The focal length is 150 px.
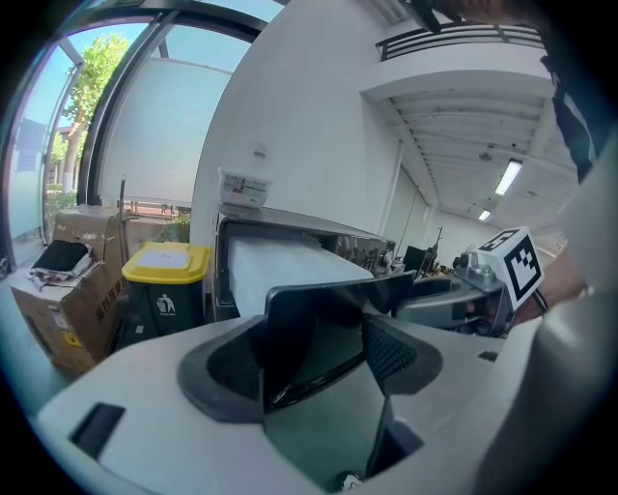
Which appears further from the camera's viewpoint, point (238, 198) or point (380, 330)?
point (238, 198)

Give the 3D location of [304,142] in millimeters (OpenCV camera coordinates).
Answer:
(-61, -822, 1020)

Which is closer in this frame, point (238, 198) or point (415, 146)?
point (238, 198)

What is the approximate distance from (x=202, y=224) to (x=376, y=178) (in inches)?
76.71

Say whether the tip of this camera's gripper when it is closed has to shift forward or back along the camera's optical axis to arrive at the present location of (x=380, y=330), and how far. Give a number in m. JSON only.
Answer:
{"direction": "back", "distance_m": 0.042}

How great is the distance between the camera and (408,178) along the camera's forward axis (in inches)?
106.14

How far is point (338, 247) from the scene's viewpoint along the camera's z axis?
0.293 m

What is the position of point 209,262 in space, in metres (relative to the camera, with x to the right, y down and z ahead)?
(-0.525, 0.087, 0.648)

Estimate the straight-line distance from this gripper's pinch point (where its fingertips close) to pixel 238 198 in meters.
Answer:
0.391

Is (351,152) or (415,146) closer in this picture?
(351,152)

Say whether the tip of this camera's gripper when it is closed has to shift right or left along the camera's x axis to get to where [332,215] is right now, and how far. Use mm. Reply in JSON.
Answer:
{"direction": "right", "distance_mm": 200}

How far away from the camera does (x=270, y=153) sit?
35.83 inches

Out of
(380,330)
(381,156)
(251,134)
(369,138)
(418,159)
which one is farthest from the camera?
(418,159)

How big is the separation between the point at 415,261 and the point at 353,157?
2.429 m

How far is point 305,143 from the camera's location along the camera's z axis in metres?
1.029

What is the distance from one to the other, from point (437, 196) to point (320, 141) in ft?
16.614

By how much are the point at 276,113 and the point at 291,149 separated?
0.288 meters

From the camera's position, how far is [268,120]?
0.807m

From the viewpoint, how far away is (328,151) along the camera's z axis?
117.8 cm

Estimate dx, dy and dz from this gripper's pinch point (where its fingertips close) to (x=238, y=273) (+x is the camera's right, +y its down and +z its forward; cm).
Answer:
(-8.2, -2.6, 2.4)

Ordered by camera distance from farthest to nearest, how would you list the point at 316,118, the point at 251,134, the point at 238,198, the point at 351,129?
the point at 351,129
the point at 316,118
the point at 251,134
the point at 238,198

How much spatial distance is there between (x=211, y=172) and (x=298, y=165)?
63.5cm

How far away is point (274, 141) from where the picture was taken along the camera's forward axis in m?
0.892

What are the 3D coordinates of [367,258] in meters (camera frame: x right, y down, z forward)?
(0.148, 0.036, 0.377)

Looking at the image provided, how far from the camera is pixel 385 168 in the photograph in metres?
1.808

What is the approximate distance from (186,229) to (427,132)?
10.807 feet

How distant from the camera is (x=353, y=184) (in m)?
1.502
